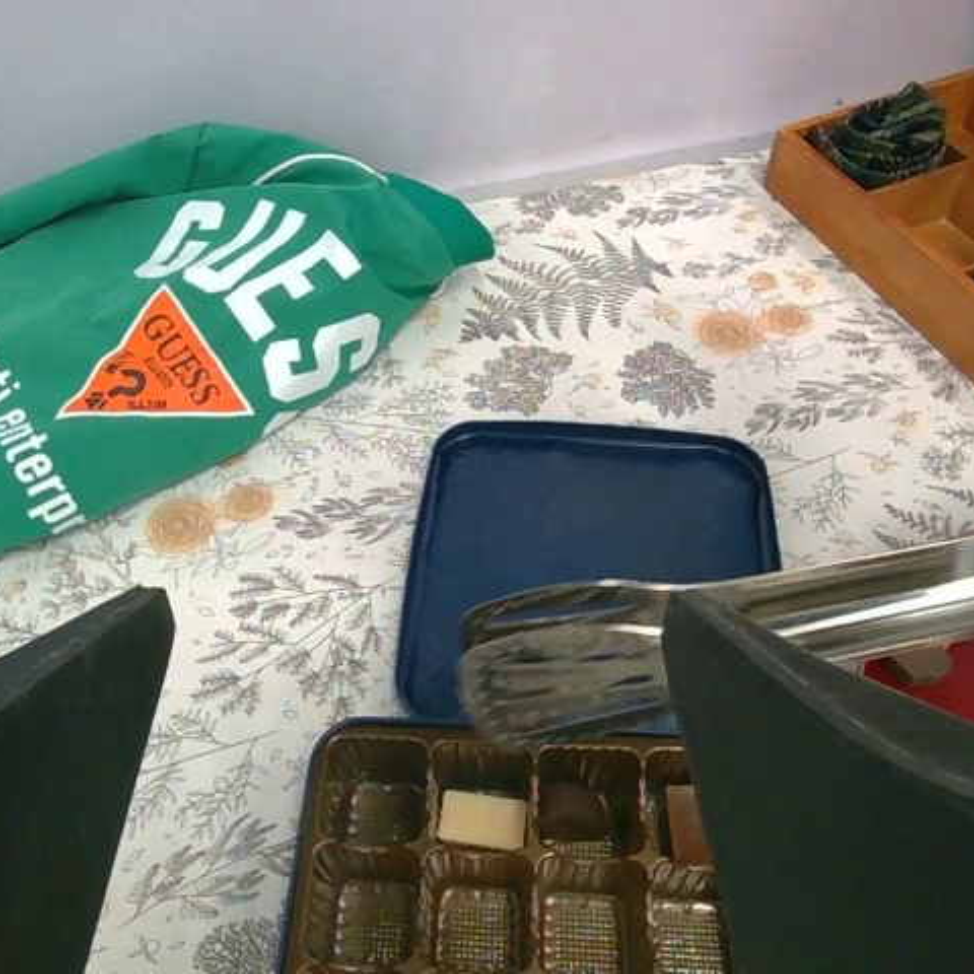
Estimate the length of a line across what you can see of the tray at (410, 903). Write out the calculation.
Physical size ≈ 14.6 cm
Edge pixels: (299, 847), (668, 847)
Size in pixels = 668 - 299 = 369 px
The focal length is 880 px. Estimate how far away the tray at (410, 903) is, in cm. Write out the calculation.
Depth = focal length * physical size / size in pixels = 880 * 14.6 / 369 = 34.8 cm
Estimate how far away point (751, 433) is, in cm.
50.6
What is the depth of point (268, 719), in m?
0.422
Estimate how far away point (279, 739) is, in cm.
41.5
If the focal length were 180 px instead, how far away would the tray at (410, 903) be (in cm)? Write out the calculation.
Depth = focal length * physical size / size in pixels = 180 * 14.6 / 369 = 7.1 cm
